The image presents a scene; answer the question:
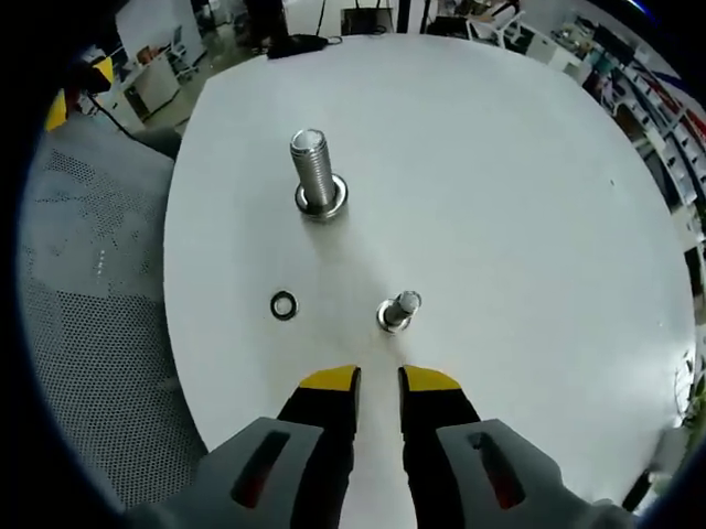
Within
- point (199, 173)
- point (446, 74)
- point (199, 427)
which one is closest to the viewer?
point (199, 427)

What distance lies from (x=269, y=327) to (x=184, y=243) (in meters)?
0.115

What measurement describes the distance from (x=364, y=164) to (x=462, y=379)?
177mm

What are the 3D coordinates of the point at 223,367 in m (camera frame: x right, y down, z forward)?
(-0.101, 0.071, 0.128)

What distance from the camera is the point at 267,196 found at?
17.0cm

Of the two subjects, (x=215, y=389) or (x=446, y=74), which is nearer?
(x=215, y=389)

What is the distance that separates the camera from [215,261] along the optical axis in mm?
152

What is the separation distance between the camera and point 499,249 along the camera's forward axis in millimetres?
158

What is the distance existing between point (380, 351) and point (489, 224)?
0.412ft

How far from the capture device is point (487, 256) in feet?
0.512

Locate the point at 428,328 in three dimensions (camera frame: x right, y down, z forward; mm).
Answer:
(38, 40, 140)

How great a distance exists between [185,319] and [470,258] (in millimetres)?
221

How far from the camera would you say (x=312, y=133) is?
0.103m

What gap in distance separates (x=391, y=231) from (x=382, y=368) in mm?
91

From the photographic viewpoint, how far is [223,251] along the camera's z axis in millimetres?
155

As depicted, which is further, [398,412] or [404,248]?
[404,248]

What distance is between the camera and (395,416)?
0.402 feet

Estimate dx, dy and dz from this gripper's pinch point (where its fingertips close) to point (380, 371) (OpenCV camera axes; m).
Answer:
(-0.004, 0.009, 0.004)

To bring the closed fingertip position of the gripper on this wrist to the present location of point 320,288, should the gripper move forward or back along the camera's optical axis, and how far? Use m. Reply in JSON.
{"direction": "forward", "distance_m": 0.020}

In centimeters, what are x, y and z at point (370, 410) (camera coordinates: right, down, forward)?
(0.1, 8.9, 12.4)

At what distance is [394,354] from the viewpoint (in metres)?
0.135

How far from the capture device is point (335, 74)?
0.777ft

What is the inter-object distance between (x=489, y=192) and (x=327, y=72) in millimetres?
272

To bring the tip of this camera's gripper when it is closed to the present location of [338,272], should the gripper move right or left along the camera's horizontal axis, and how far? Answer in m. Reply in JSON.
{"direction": "left", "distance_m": 0.031}

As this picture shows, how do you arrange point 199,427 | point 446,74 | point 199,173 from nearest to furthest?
point 199,427, point 199,173, point 446,74

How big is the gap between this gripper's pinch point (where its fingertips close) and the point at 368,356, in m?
0.013

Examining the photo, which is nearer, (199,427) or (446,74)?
(199,427)
